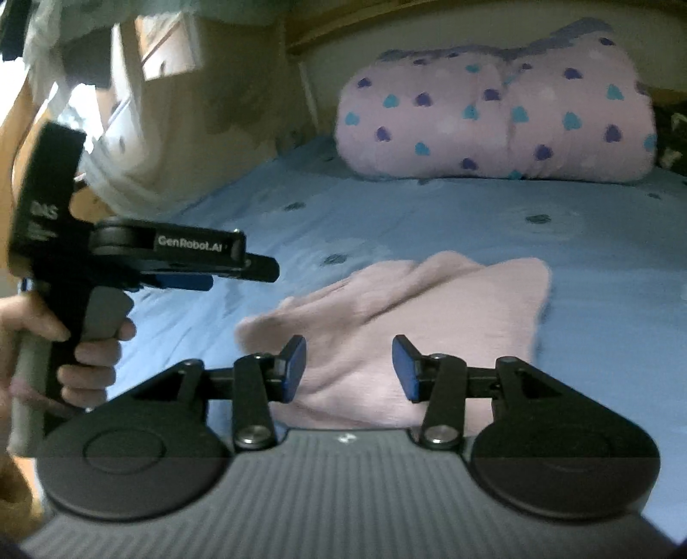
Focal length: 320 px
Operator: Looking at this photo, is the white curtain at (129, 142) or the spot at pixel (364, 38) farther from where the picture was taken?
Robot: the spot at pixel (364, 38)
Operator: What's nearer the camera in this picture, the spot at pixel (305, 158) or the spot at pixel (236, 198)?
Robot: the spot at pixel (236, 198)
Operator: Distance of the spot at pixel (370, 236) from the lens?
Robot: 56.1 cm
